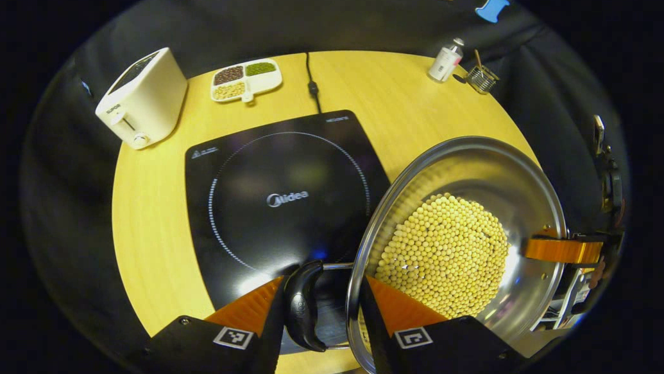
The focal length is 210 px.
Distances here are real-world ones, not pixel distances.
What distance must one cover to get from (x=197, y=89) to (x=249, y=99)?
7.36 inches

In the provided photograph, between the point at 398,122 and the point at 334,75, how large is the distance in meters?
0.204

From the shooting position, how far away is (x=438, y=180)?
186 mm

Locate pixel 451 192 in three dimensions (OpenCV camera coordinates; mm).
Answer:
(135, 6, 202)

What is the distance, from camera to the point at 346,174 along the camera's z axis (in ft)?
0.848

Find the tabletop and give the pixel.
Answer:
[151, 216]

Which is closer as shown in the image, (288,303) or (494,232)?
(288,303)

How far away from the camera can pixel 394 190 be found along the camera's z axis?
13.4cm

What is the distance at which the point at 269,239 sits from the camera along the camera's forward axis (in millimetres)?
215

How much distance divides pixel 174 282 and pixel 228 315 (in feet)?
0.798

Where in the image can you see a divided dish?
(246, 79)

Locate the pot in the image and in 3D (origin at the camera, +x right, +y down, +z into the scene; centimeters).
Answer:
[459, 242], at (14.0, 6.7, 18.5)

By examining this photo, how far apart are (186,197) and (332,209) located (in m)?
0.196

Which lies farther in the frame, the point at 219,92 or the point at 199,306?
the point at 219,92

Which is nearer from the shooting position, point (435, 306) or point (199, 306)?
point (435, 306)

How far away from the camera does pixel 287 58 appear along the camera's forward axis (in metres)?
0.439

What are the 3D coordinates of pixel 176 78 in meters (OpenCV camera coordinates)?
(-0.338, -0.279, 0.289)

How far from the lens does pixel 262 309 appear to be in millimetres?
89

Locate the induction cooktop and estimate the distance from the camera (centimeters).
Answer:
(280, 197), 23.6 centimeters

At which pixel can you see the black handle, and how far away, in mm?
[301,306], 106 mm

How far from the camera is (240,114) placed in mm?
341

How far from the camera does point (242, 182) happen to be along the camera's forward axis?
0.236 metres

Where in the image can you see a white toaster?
[142, 97]
